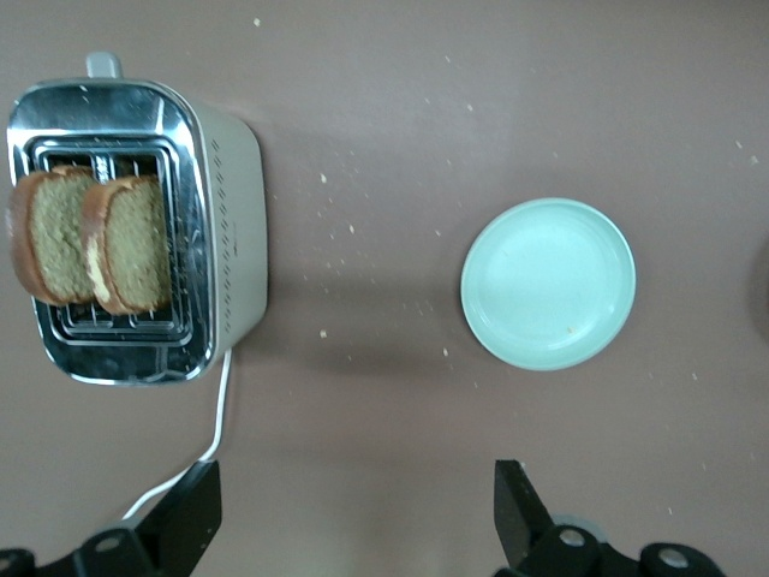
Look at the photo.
How far must you still advance to be level with the toaster (inches)? Just the number. Answer: 7.8
side-to-side offset of the blue plate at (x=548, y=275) from fingertips
[inches] Just the number. Positive means right. Answer: 7.7
alignment move for the toaster (inches)? Just the number. Count right and up as positive. Answer: -7.7, 6.8
